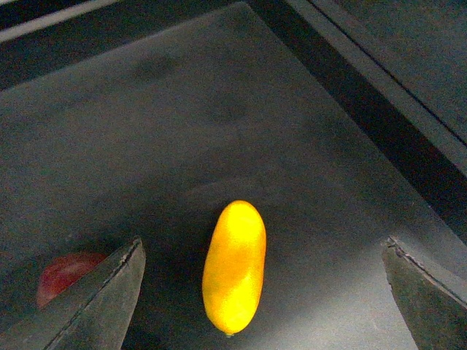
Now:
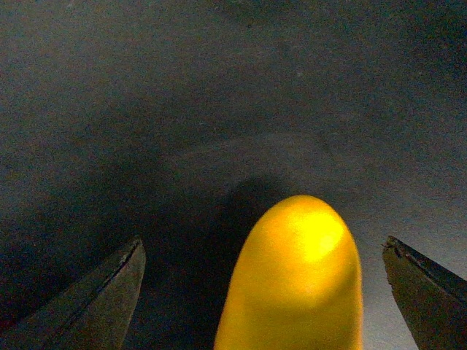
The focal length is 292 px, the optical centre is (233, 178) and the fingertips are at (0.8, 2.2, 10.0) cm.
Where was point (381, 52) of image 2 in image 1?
[290, 133]
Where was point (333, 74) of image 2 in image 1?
[265, 147]
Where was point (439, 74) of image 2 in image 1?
[319, 144]
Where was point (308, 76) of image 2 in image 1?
[252, 149]
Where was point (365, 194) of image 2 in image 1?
[280, 204]
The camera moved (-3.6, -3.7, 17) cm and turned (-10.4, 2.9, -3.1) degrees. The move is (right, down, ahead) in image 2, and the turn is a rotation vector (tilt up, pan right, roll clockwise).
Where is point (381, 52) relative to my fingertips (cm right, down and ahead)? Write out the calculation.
Same point in image 1: (290, 133)
Lens distortion: small
With the camera's turn undone = (290, 133) rotated by (10.4, -2.9, 3.1) degrees = (281, 80)
Disparity in x = 281 - 381 = -100 px
Pixels from centre = 281 - 233 = 48 px
Depth = (focal length * move right - pixels from centre * move ahead) / disparity = (292 * (-3.6) - 48 * 17) / (-100) = (-1051.2 - 816) / (-100) = -1867.2 / (-100) = 18.7 cm
Right of the camera: about 9.6 cm
Down from the camera: about -8.2 cm
Offset = (right, down, depth) - fingertips = (9.6, -8.2, 18.7) - (0.8, 2.2, 10.0) = (8.8, -10.4, 8.7) cm
Between the fingers? no
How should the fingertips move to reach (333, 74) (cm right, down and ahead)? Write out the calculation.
Same point in image 1: (265, 147)
Lens distortion: small
With the camera's turn undone = (265, 147) rotated by (10.4, -2.9, 3.1) degrees = (254, 93)
Disparity in x = 254 - 333 = -79 px
Pixels from centre = 254 - 233 = 21 px
Depth = (focal length * move right - pixels from centre * move ahead) / disparity = (292 * (-3.6) - 21 * 17) / (-79) = (-1051.2 - 357) / (-79) = -1408.2 / (-79) = 17.8 cm
Right of the camera = (x - centre x) * depth / focal length = (333 - 233) * 17.8 / 292 = 6.1 cm
Down from the camera = (y - centre y) * depth / focal length = (74 - 178) * 17.8 / 292 = -6.3 cm
Offset = (right, down, depth) - fingertips = (6.1, -6.3, 17.8) - (0.8, 2.2, 10.0) = (5.3, -8.5, 7.8) cm
Between the fingers? no
